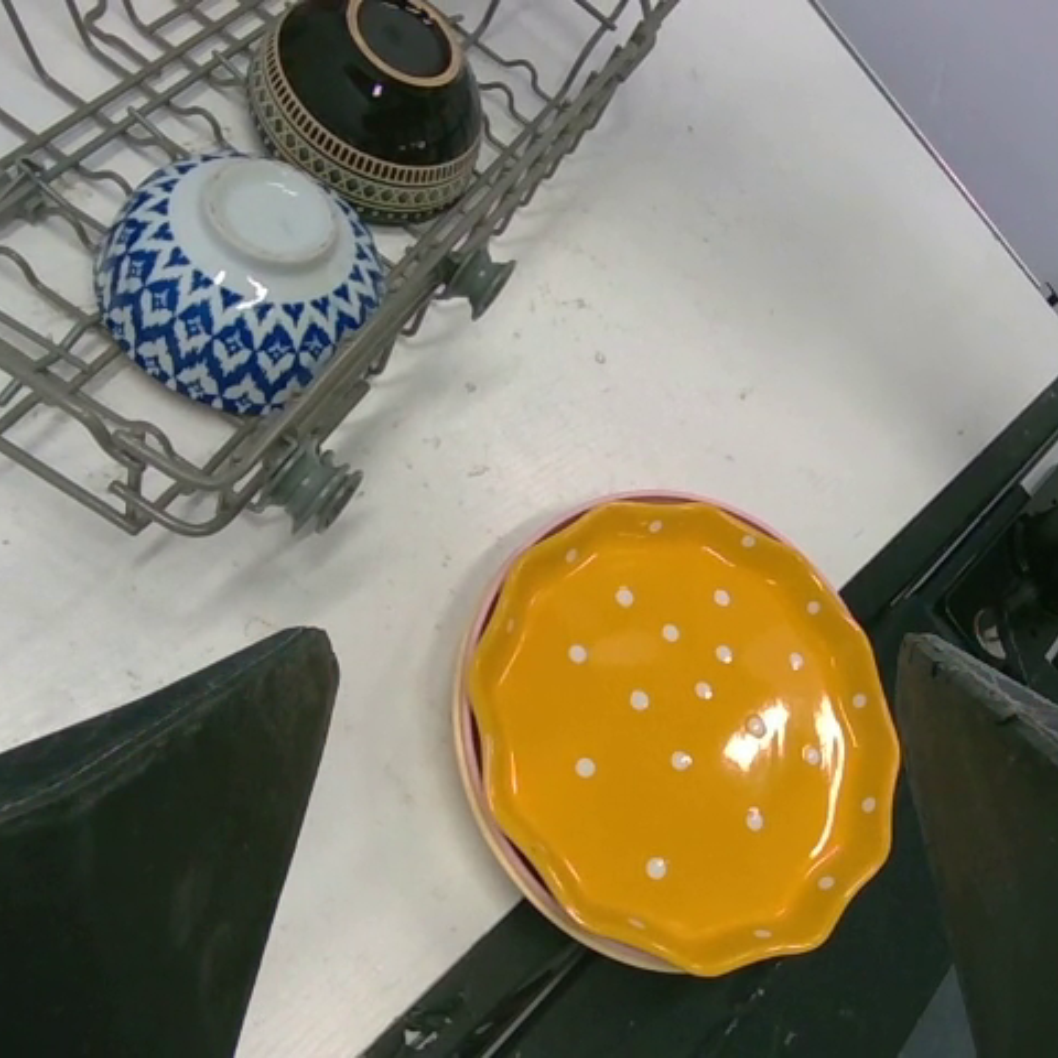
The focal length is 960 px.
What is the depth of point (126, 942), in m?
0.091
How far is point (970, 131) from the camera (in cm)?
78.9
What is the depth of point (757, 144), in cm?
64.1
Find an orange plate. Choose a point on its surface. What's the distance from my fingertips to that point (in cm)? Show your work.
Where the fingertips would meet: pixel (611, 649), depth ≈ 14.9 cm
Orange plate: pixel (684, 728), depth ≈ 39.9 cm
Ahead = object depth - fingertip depth = 39.9 - 14.9 = 25.0 cm
Right of the fingertips ≈ 2.2 cm
Down from the fingertips ≈ 6.1 cm
Total distance = √(ahead² + right² + down²) = √(25.0² + 2.2² + 6.1²) = 25.8 cm
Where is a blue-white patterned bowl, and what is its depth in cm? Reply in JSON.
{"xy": [241, 276], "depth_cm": 35.5}
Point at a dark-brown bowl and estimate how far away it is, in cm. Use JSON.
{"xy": [371, 100], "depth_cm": 41.7}
